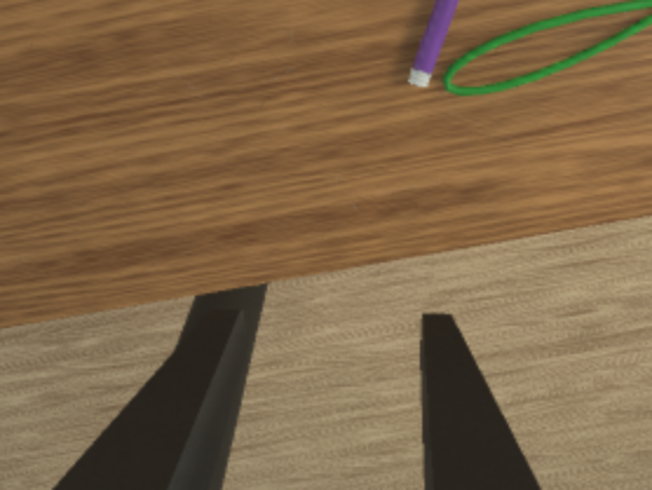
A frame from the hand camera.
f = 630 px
Seen from the camera, which is farther off, the point at (x=45, y=106) or the marker seen at (x=442, y=12)?
point at (x=45, y=106)

In this picture, how far from the camera is the point at (x=345, y=216) (cm)? Leave out the unit.
45.0

Which is farther out, the point at (x=423, y=139) or the point at (x=402, y=373)?
point at (x=402, y=373)

what is distance of the point at (x=641, y=270) to the camera
Answer in cm. Leave out the unit.
126.7

Which is at a greater distance from the camera, the point at (x=41, y=373) or the point at (x=242, y=212)?
point at (x=41, y=373)

What distance is there between the marker seen at (x=442, y=12) and the point at (x=641, y=270) (cm)? Leave out the unit.
110.6

